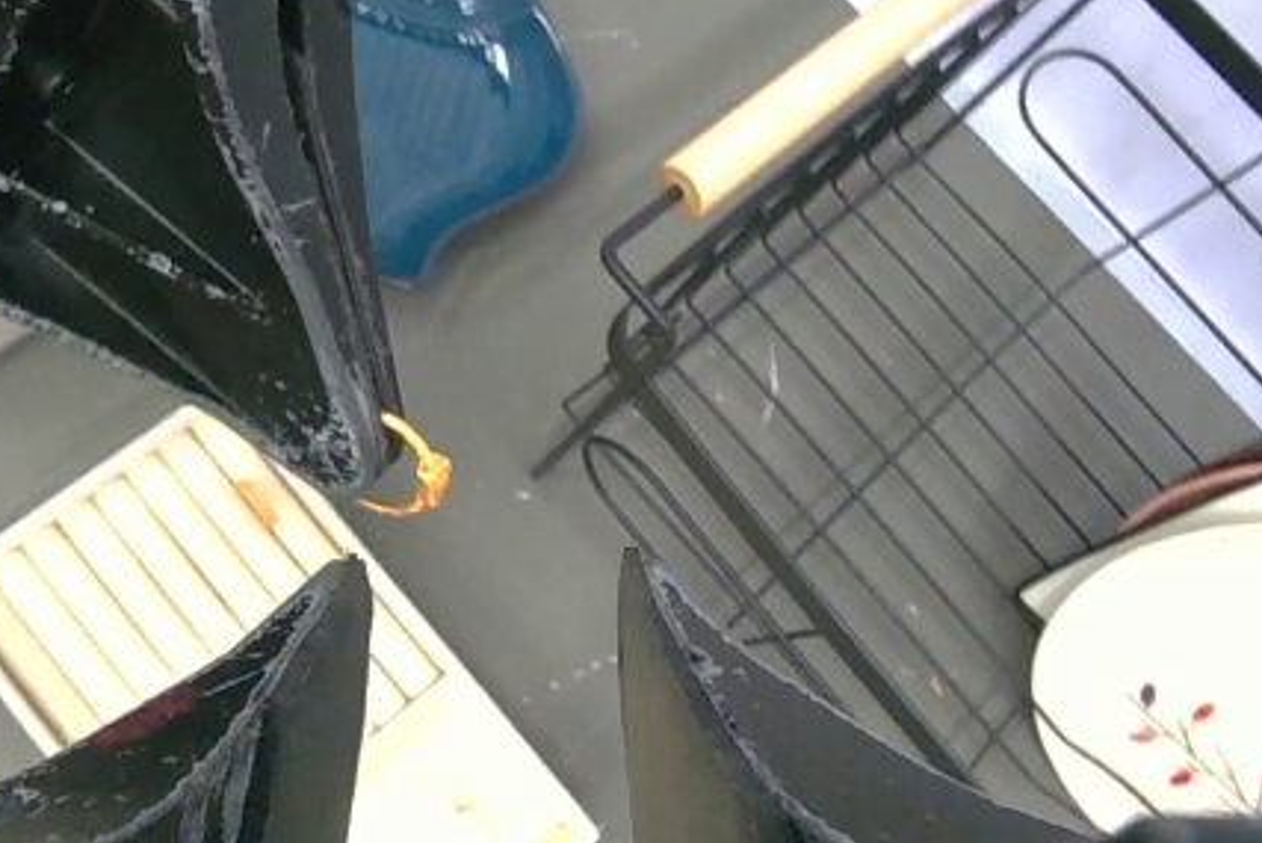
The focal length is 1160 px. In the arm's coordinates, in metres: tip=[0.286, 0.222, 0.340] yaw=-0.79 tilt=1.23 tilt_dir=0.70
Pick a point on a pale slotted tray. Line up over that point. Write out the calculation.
Pale slotted tray: at (146, 566)
Going straight down, the gripper lands at: (297, 759)
Offset right in the picture ≈ -0.063 m
Offset up in the picture ≈ 0.068 m
Picture right, in the arm's axes = (cos(yaw), sin(yaw)) = (cos(-0.79), sin(-0.79)) = (0.704, -0.710)
Picture up, in the arm's axes = (-sin(yaw), cos(yaw)) = (0.710, 0.704)
Move = offset right × picture right + offset up × picture up = -0.063 × (0.704, -0.710) + 0.068 × (0.710, 0.704) = (0.004, 0.093) m
New position = tip + move = (0.286, 0.222) + (0.004, 0.093) = (0.290, 0.315) m
Distance to move = √(0.004² + 0.093²) = 0.093 m
Lined up before the move (within 0.02 m)? 0.093 ≥ 0.02, so no
